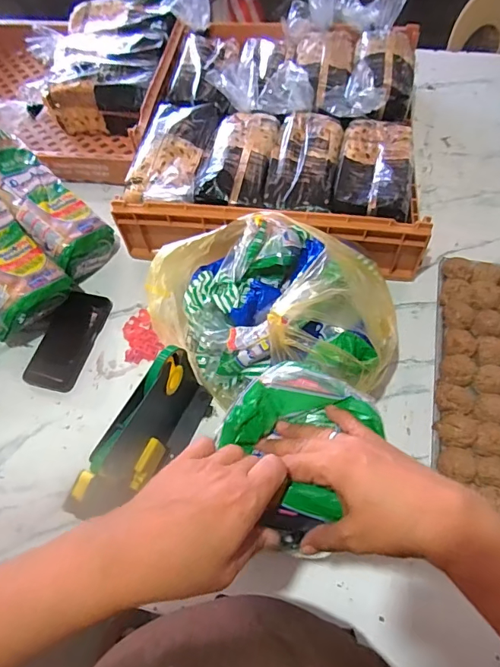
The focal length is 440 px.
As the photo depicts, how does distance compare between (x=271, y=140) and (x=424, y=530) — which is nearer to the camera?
(x=424, y=530)

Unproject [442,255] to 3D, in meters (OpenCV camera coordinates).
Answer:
(0.320, -0.130, 0.736)

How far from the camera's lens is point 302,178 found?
691mm

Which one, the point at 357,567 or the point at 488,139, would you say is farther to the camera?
the point at 488,139

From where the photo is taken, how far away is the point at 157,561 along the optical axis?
0.26 metres

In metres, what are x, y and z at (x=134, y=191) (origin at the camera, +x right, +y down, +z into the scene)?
(-0.183, -0.225, 0.700)

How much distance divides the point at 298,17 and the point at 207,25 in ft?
0.66

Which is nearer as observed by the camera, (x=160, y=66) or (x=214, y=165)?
(x=214, y=165)

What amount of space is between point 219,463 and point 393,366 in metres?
0.41

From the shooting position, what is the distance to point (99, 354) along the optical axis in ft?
2.24

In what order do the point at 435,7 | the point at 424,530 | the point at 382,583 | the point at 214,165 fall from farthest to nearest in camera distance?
the point at 435,7, the point at 214,165, the point at 382,583, the point at 424,530

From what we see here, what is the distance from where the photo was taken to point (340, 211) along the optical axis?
0.65m

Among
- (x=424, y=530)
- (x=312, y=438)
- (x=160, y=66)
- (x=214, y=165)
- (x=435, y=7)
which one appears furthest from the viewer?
(x=435, y=7)

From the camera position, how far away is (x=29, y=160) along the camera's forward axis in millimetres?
741

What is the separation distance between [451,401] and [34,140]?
98.3 centimetres

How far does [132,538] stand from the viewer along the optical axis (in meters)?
0.27

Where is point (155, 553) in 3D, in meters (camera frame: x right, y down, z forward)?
(-0.056, 0.131, 0.263)

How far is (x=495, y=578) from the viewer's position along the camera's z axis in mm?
258

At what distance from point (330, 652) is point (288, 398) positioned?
184mm

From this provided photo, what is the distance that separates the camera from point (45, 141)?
38.42 inches

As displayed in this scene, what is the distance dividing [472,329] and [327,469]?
452 mm

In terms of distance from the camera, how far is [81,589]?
9.71 inches

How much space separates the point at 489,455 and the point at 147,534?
1.552 ft
